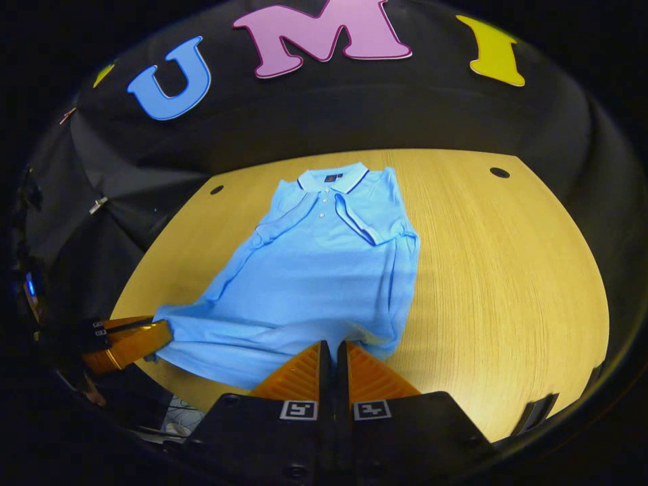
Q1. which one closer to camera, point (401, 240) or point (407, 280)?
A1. point (407, 280)

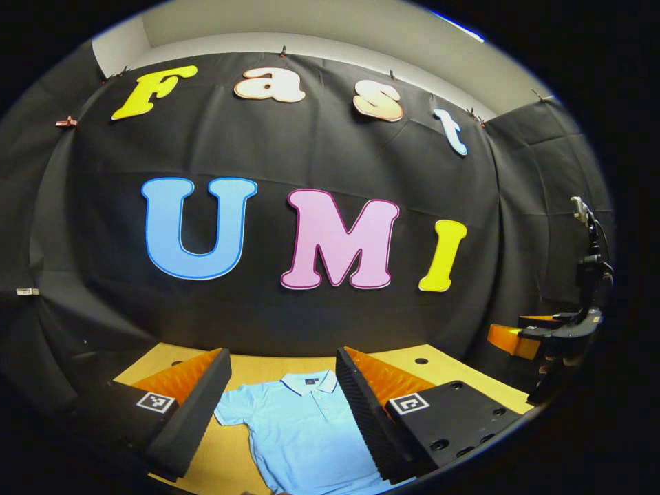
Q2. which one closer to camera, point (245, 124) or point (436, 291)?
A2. point (245, 124)

